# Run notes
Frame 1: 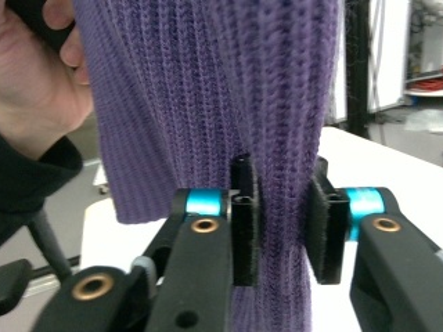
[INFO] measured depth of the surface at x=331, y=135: 66.2 centimeters.
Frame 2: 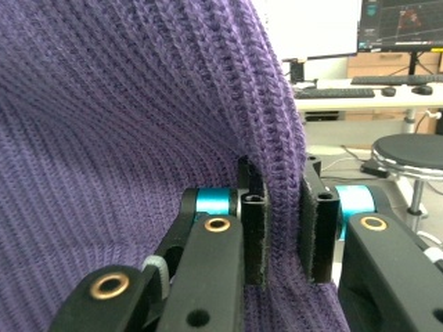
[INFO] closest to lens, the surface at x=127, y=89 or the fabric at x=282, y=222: The fabric at x=282, y=222.
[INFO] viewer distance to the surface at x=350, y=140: 173.2 centimeters.
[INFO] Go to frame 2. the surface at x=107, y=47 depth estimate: 10.1 centimeters.
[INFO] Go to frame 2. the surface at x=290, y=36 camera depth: 150.2 centimeters.
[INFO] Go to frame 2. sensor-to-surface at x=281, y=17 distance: 147.7 centimeters.
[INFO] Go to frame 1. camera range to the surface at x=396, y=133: 207.6 centimeters.
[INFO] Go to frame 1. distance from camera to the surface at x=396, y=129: 213.8 centimeters.
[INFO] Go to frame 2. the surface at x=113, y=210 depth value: 17.5 centimeters.
